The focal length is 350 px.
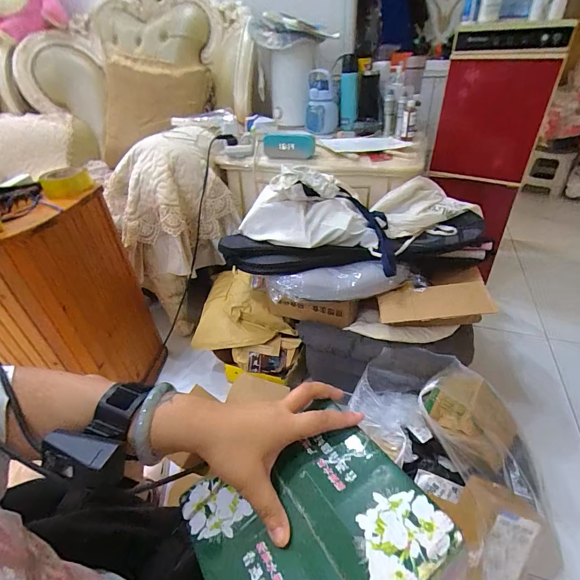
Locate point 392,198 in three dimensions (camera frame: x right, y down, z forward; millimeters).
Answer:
(290, -259, 992)

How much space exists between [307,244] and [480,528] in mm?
653

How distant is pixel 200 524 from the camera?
1.089 ft

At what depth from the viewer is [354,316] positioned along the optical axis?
96.0 cm

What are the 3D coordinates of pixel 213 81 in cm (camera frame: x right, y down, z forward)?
(-34.3, -93.0, 157.0)

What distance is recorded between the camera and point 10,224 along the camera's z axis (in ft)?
2.411

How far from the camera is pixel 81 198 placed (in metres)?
0.873

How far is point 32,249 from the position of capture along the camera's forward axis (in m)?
0.747

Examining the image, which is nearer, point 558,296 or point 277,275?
point 277,275

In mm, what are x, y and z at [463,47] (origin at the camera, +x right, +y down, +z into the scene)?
(592, -827, 1196)

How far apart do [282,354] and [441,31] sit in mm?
1915

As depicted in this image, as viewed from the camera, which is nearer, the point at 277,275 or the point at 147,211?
the point at 277,275

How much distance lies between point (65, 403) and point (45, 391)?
25 mm

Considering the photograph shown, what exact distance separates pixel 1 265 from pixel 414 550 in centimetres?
86.6

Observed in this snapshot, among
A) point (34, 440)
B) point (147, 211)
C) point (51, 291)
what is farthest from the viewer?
point (147, 211)

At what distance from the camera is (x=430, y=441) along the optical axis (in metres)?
0.790

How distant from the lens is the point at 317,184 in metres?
0.866

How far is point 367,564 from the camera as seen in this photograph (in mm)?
269

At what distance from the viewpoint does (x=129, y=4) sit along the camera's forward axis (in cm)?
193.7

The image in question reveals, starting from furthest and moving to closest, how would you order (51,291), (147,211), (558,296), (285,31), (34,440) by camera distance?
(558,296) → (285,31) → (147,211) → (51,291) → (34,440)

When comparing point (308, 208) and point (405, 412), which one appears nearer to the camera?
point (405, 412)

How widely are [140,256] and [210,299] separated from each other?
28.6cm

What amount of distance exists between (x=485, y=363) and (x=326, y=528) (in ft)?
4.075
